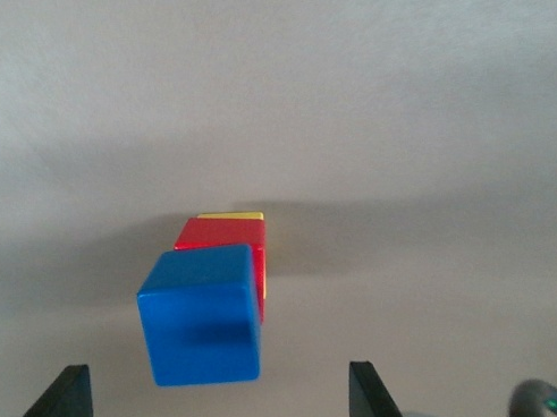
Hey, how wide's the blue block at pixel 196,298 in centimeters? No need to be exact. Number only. 5
